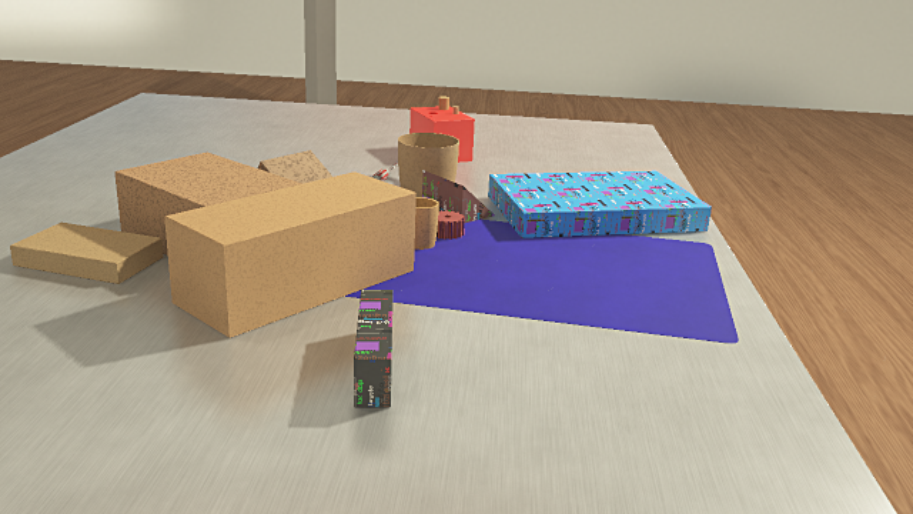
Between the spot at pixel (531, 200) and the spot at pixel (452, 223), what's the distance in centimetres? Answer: 10.8 cm
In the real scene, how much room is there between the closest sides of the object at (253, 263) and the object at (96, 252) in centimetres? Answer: 7.2 cm
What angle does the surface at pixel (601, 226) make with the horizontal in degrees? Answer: 90 degrees
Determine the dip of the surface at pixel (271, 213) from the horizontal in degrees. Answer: 0 degrees
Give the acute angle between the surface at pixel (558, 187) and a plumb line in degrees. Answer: 90 degrees
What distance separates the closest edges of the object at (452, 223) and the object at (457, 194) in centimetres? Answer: 1.8 cm
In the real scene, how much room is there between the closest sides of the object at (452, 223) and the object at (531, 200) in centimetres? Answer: 6.2 cm
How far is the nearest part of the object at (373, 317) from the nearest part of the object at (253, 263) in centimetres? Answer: 6.4 cm
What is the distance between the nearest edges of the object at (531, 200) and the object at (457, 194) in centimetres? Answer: 0.9 cm
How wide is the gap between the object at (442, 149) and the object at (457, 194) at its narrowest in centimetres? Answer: 1.2 cm
